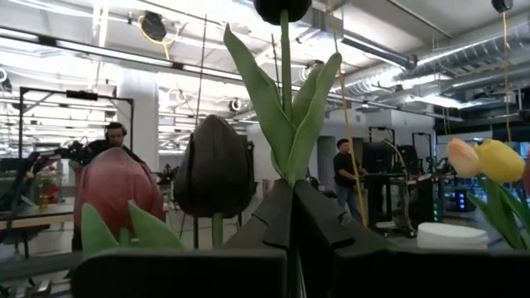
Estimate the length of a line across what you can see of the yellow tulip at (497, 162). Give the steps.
Real span ~ 3.6 cm
Opposite edges: (487, 175), (510, 147)
Apparent span = sqrt((510 - 487)**2 + (175 - 147)**2) = 36 px
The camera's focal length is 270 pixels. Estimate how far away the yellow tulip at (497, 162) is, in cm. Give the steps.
Depth = focal length * real span / apparent span = 270 * 3.6 / 36 = 27.0 cm
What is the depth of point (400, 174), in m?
4.15
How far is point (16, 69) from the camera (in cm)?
379.1
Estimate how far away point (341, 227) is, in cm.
6.8
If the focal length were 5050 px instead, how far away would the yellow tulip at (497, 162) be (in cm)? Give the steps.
Depth = focal length * real span / apparent span = 5050 * 3.6 / 36 = 505.0 cm
